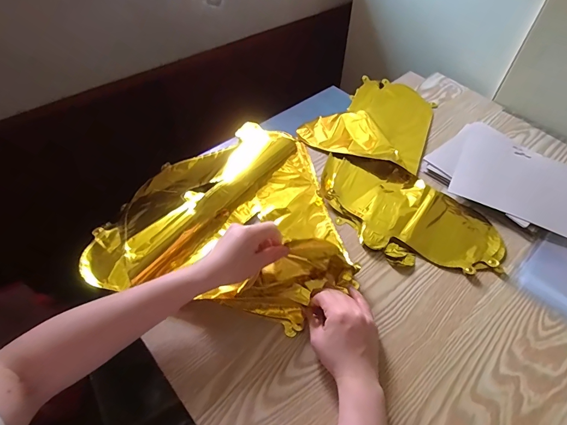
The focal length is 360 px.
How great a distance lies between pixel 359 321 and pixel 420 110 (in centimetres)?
51.3

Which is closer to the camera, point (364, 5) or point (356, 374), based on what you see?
point (356, 374)

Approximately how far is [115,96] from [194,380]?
0.871 meters

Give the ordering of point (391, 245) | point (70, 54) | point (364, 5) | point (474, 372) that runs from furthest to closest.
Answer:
point (364, 5) → point (70, 54) → point (391, 245) → point (474, 372)

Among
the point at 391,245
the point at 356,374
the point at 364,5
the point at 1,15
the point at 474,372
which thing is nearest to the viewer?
the point at 356,374

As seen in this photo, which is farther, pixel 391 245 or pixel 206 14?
pixel 206 14

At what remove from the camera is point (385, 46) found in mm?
1074

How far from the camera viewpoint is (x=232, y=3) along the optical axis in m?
1.059

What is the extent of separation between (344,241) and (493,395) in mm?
259

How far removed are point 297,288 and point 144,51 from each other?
89.6 centimetres

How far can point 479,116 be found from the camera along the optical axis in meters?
0.736

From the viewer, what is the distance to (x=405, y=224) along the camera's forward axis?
55.2 centimetres

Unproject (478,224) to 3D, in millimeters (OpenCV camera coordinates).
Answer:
(308, 19, 562)

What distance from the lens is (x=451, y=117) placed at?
2.402 ft

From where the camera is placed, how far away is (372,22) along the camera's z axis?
1043mm

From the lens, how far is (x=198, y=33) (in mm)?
1088

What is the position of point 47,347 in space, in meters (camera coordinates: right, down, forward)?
(-0.231, 0.133, 0.348)

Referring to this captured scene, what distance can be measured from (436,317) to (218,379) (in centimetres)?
28.8

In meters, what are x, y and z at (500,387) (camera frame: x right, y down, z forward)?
(0.254, 0.206, 0.416)

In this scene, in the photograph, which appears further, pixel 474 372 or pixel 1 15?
pixel 1 15

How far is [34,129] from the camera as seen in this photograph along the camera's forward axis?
906 mm

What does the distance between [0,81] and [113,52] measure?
0.285 meters

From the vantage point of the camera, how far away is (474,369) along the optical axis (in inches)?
16.91
